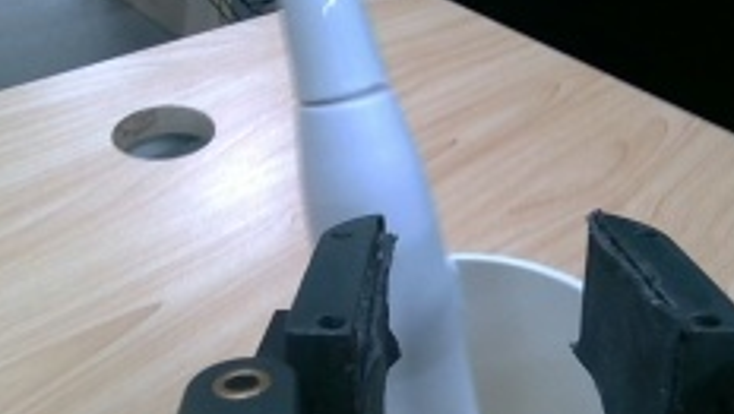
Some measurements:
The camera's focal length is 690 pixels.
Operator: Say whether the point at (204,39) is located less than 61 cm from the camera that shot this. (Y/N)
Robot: Y.
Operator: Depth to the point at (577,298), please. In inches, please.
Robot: 5.7 in.
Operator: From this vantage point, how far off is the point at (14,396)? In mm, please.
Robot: 228 mm.
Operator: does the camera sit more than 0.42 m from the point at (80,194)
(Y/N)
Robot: N.
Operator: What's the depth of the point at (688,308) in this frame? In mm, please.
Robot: 73 mm.
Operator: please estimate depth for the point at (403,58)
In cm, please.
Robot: 42.8 cm.
